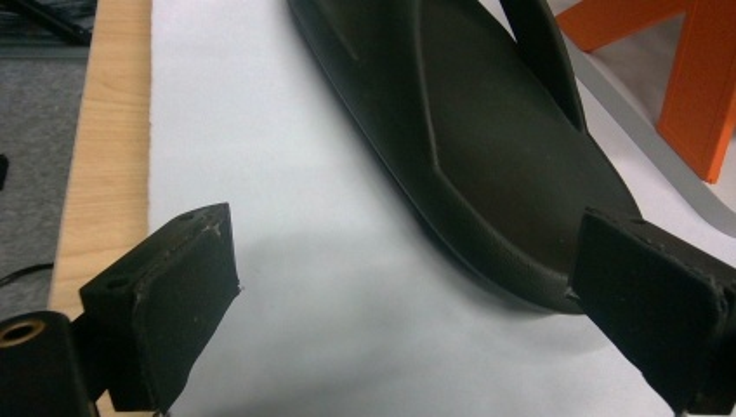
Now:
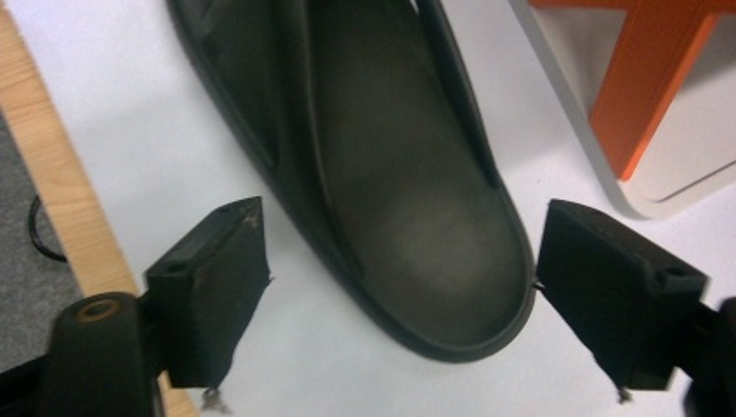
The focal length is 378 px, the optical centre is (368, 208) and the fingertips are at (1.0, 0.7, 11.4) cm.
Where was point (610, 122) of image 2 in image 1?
[681, 125]
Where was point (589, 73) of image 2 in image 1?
[644, 103]
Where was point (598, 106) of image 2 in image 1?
[664, 115]
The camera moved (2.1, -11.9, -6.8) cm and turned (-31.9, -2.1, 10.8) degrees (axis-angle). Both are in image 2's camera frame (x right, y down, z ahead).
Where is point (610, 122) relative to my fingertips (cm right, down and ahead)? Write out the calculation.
Match in image 1: (681, 125)
Lens distortion: small
Without the rotation = (681, 125) rotated by (31.9, 2.1, -10.8) degrees = (799, -276)
Parallax in y = -276 - 122 = -398 px
Pixels from centre = -276 - 208 = -484 px
Depth = (focal length · move down - pixels from centre · move ahead) / parallax = (378 · (-11.9) - (-484) · (-6.8)) / (-398) = (-4498.2 - 3291.2) / (-398) = -7789.4 / (-398) = 19.6 cm
Right of the camera ≈ 12.7 cm
Down from the camera ≈ -4.5 cm
From the fingertips = (right, down, depth) - fingertips = (12.7, -4.5, 19.6) - (1.0, 0.7, 11.4) = (11.7, -5.2, 8.2) cm
Between the fingers? no
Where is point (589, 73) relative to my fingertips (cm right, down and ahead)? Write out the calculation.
Match in image 1: (644, 103)
Lens distortion: small
Without the rotation = (644, 103) rotated by (31.9, 2.1, -10.8) degrees = (750, -312)
Parallax in y = -312 - 73 = -385 px
Pixels from centre = -312 - 208 = -520 px
Depth = (focal length · move down - pixels from centre · move ahead) / parallax = (378 · (-11.9) - (-520) · (-6.8)) / (-385) = (-4498.2 - 3536) / (-385) = -8034.2 / (-385) = 20.9 cm
Right of the camera ≈ 12.4 cm
Down from the camera ≈ -7.5 cm
From the fingertips = (right, down, depth) - fingertips = (12.4, -7.5, 20.9) - (1.0, 0.7, 11.4) = (11.4, -8.2, 9.5) cm
Between the fingers? no
